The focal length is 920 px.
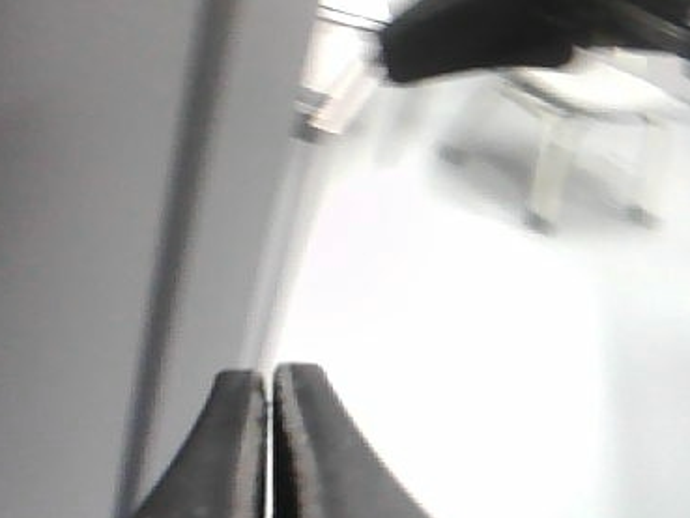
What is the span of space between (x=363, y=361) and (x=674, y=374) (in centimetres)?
86.0

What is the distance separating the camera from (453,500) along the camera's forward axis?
1.813m

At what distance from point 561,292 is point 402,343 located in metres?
0.645

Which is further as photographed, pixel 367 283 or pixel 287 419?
pixel 367 283

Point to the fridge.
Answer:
(45, 165)

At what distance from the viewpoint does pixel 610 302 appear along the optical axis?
260.3cm

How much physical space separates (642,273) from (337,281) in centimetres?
97.6

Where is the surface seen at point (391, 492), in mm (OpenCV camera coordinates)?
(4, 22, 88)

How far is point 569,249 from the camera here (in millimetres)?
2824

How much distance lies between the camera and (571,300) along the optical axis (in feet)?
8.440

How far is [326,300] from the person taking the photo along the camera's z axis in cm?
221.6

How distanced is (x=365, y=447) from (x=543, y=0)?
0.295 m

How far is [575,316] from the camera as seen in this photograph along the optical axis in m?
2.516

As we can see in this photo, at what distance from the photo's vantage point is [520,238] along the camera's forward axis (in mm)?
2826

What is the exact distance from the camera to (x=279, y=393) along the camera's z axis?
0.108m

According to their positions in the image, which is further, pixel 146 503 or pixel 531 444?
pixel 531 444

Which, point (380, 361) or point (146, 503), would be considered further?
point (380, 361)

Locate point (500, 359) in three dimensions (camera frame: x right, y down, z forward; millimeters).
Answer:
(361, 235, 2235)
